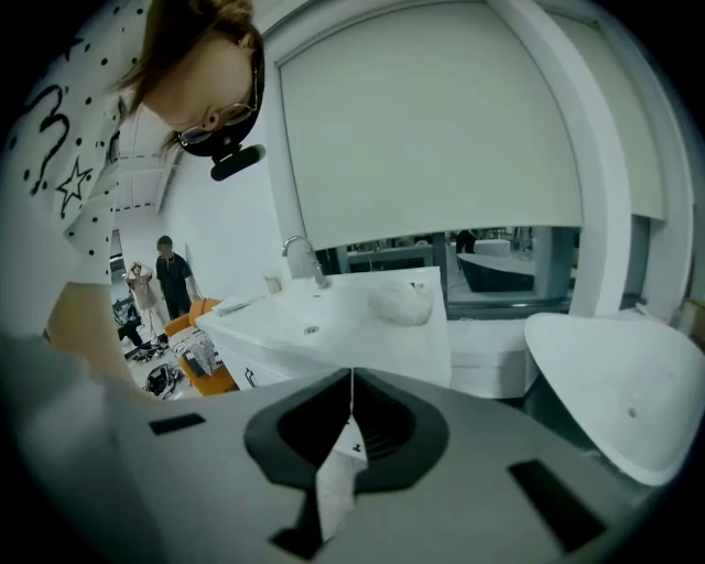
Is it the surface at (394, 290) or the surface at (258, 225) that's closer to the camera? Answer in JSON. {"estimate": "surface at (394, 290)"}
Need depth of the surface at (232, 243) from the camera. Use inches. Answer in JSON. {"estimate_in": 42}
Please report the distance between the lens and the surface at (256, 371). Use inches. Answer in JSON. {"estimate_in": 20}
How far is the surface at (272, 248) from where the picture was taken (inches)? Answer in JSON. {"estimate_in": 36}
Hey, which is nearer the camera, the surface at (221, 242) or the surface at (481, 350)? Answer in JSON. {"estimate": "surface at (481, 350)"}
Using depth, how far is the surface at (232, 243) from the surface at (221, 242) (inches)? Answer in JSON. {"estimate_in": 8}
